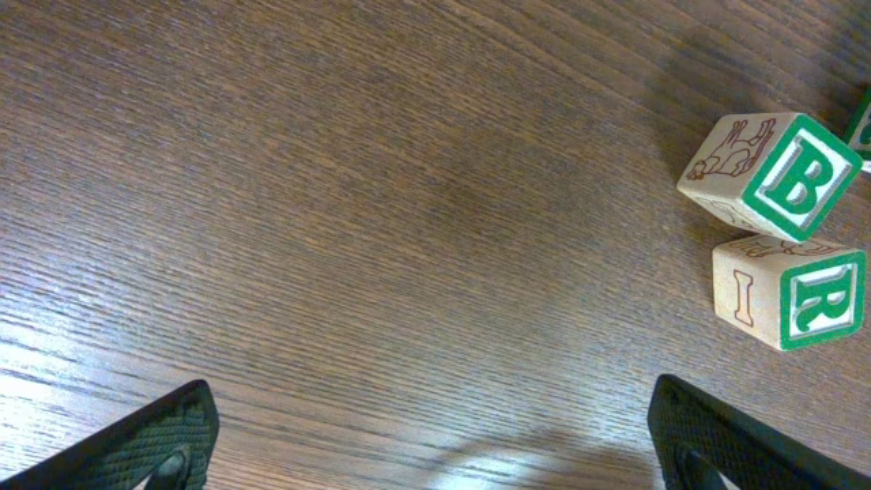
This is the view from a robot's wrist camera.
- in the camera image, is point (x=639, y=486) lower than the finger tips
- yes
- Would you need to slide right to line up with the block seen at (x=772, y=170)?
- yes
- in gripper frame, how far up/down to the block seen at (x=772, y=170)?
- 0.035 meters up
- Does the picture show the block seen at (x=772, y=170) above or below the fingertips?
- above
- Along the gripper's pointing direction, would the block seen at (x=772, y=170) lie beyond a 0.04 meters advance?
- yes
